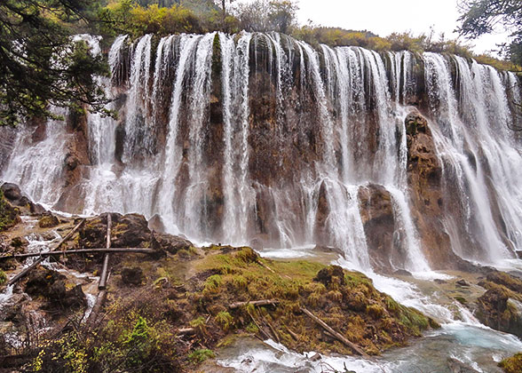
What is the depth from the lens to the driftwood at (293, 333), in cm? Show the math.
Edge pixels: (286, 326), (298, 340)
Actual span across the line of sight ~ 36.5 cm
Apparent span = sqrt((298 - 286)**2 + (340 - 326)**2) = 18 px
Focal length ~ 310 px
Depth = focal length * actual span / apparent span = 310 * 36.5 / 18 = 628.6 cm
